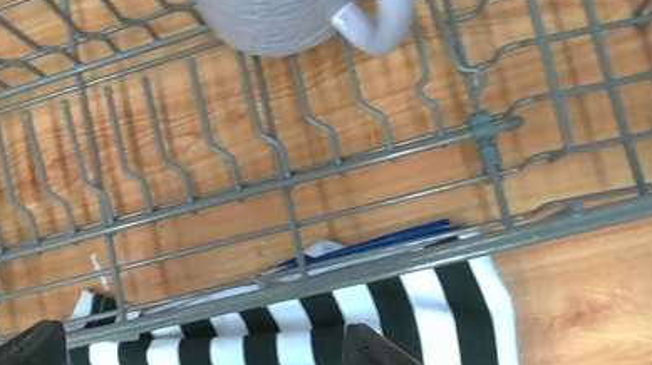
Sideways adjustment for the dish rack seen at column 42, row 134? Report lengths in metres. No need to be exact. Use a full sentence.
To line the gripper up with the dish rack, it needs to move 0.12 m to the left.
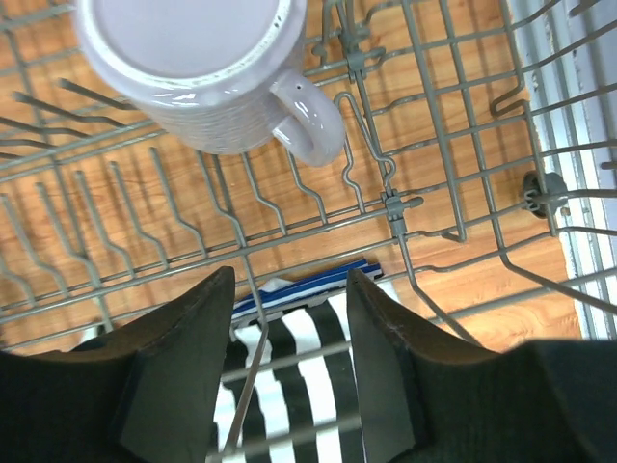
Sideways adjustment for the dish rack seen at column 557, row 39? Report lengths in metres. No need to be exact. Use a full sentence.
To line the gripper up with the dish rack, it needs to move 0.18 m to the right.
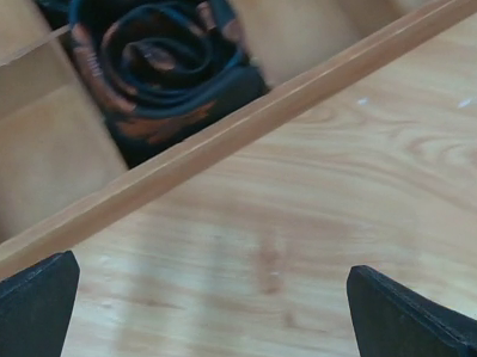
Sideways adjustment for the compartmented wooden tray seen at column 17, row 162? Report lengths in metres. No need to be exact. Use a full sentence.
To line the gripper up with the compartmented wooden tray, it needs to move 0.11 m to the left.
